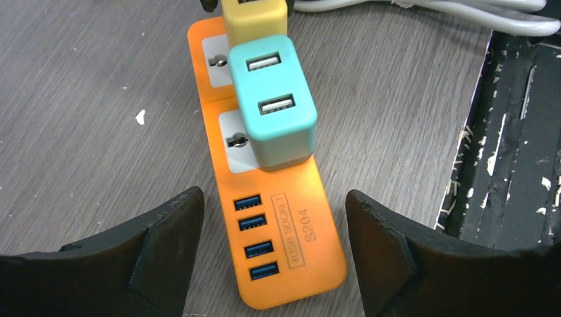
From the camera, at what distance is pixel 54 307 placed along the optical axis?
5.4cm

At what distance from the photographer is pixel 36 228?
0.562ft

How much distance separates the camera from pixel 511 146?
0.168m

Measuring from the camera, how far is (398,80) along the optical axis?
7.31 inches

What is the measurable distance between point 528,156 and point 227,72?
0.175m

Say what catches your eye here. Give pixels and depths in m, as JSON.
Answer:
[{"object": "teal plug", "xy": [273, 98], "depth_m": 0.101}, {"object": "orange power strip", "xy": [297, 260], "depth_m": 0.124}]

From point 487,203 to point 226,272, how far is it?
148 millimetres

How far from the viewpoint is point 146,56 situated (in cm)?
20.4

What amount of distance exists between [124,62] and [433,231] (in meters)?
0.215

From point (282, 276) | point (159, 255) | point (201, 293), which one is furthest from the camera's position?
point (201, 293)

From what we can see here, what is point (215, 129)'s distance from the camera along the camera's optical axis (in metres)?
0.143

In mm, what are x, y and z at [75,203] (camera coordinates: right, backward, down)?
(-125, -175, 27)

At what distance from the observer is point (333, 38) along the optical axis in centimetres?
19.9

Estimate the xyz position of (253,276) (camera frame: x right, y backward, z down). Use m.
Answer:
(-0.011, -0.123, 0.050)

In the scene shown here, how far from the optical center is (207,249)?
0.161 metres

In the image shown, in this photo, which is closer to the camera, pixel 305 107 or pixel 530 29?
pixel 305 107

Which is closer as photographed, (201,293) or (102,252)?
(102,252)

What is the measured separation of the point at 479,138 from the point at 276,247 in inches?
5.38
